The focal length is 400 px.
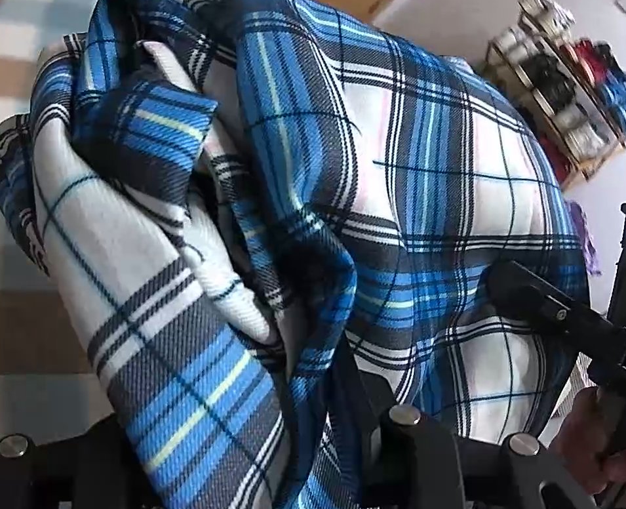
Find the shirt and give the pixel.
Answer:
(334,198)

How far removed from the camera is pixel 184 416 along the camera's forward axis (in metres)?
0.073

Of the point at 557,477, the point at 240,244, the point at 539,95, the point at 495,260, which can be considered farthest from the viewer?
the point at 539,95

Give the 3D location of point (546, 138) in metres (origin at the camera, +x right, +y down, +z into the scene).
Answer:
(0.906, -0.426, 1.325)

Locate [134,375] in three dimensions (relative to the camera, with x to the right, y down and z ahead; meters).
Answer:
(-0.034, 0.024, 0.071)

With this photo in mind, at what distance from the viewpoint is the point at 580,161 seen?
1209 millimetres

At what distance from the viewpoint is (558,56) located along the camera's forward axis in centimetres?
122.3

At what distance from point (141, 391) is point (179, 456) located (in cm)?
1.6

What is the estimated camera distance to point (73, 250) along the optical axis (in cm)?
7.3

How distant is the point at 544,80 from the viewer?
1.273 metres

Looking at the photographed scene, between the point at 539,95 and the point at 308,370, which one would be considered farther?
the point at 539,95

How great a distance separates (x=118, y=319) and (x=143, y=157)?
1.35 inches

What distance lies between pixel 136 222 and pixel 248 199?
0.098 ft

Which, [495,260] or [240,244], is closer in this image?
[240,244]

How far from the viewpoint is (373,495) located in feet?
0.242

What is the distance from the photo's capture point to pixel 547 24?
4.119 feet

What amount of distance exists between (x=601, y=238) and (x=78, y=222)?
68.18 inches

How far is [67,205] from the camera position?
7.3 centimetres
